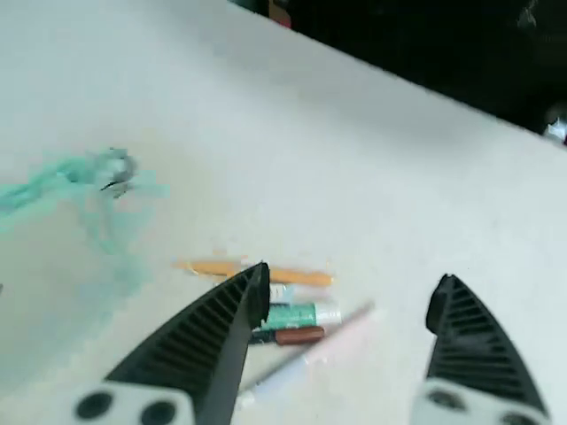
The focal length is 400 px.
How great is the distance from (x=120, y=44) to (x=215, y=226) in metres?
0.244

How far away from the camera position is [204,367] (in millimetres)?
90

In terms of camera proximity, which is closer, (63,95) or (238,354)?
(238,354)

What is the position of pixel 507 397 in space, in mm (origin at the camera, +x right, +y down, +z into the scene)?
(42, 35, 75)

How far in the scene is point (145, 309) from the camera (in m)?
0.359

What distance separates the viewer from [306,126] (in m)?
0.423

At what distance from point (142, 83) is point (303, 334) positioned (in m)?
0.311

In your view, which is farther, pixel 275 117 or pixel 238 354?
pixel 275 117

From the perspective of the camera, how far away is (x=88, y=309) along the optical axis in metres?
0.360

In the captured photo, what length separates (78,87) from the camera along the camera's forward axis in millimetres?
436

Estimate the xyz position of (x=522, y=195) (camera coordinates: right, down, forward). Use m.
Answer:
(0.246, -0.012, 0.407)

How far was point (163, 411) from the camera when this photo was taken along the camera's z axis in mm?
76

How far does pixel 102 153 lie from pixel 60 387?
0.719 ft

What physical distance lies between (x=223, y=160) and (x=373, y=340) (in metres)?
0.222

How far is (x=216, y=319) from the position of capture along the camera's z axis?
105 mm

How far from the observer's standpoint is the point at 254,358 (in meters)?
0.345

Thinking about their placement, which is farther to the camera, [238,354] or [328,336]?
[328,336]

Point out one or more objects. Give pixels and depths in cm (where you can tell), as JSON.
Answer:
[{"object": "stationery", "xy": [292, 313], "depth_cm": 34.9}, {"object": "mint pouch", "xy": [62, 177]}]
